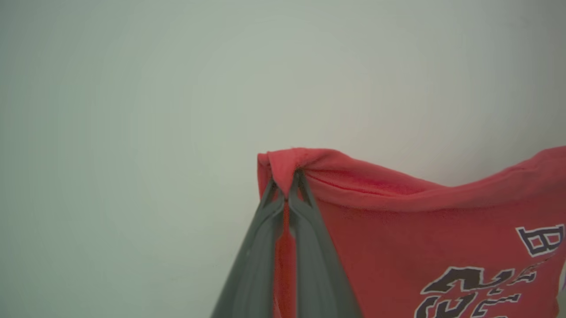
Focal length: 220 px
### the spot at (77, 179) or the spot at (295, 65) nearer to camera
The spot at (77, 179).

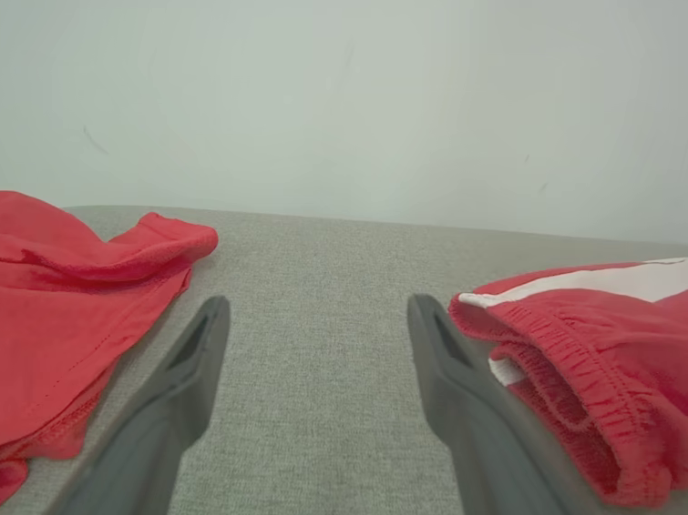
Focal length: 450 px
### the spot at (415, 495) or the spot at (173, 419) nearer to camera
The spot at (173, 419).

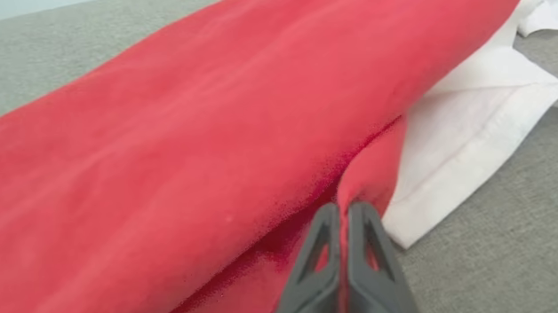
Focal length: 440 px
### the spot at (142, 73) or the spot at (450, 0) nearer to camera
The spot at (450, 0).

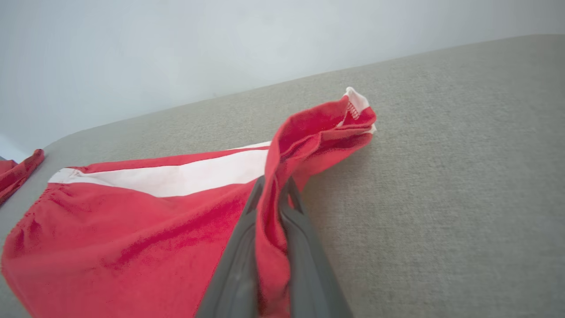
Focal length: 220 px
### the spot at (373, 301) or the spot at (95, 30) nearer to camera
The spot at (373, 301).

